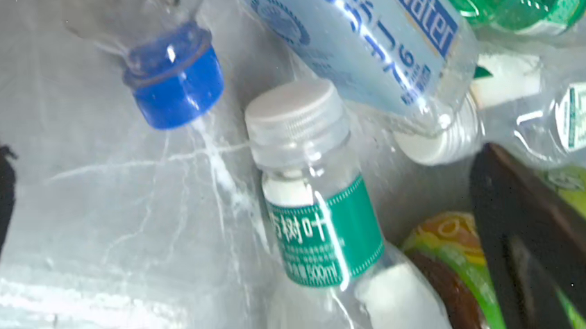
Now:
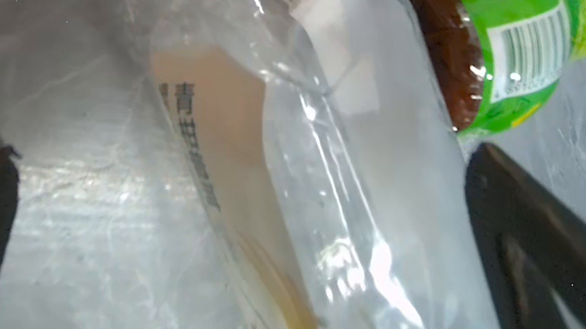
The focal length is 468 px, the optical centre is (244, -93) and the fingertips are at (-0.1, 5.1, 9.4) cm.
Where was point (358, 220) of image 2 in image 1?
out of view
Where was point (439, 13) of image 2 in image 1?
[469, 322]
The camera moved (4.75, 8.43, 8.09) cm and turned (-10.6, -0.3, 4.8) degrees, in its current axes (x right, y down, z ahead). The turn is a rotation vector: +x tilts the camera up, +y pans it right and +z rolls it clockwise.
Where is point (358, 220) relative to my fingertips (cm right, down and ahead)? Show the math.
Same point in image 1: out of view, so can't triangulate
Depth by eye: about 9.7 cm
Right of the camera: about 2.4 cm
Down from the camera: about 6.0 cm
From the fingertips = (right, down, depth) - fingertips = (2.4, 6.0, 9.7) - (-0.1, 5.1, 9.4) = (2.5, 0.9, 0.3) cm
Would closing now pinch that exact spot? maybe
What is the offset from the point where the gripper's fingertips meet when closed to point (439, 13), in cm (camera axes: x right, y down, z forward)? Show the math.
Same point in image 1: (469, 322)
Lens distortion: small, but non-square pixels can throw off triangulation
Depth by eye: about 14.3 cm
Right of the camera: about 6.0 cm
Down from the camera: about 3.0 cm
From the fingertips = (right, down, depth) - fingertips = (6.0, 3.0, 14.3) - (-0.1, 5.1, 9.4) = (6.1, -2.1, 4.9) cm
Would closing now pinch that exact spot? no
